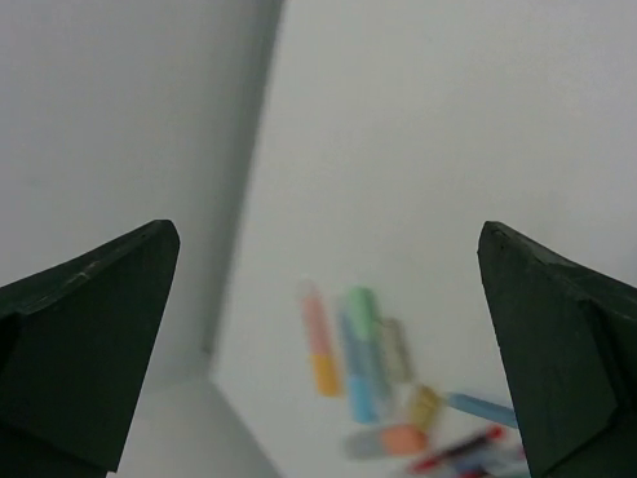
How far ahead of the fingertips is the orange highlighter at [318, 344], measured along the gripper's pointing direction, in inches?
~4 in
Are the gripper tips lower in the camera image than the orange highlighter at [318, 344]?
No
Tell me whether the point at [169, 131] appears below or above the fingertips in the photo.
Above
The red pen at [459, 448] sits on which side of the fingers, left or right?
Right
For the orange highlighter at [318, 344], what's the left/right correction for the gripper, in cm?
2 cm to the left
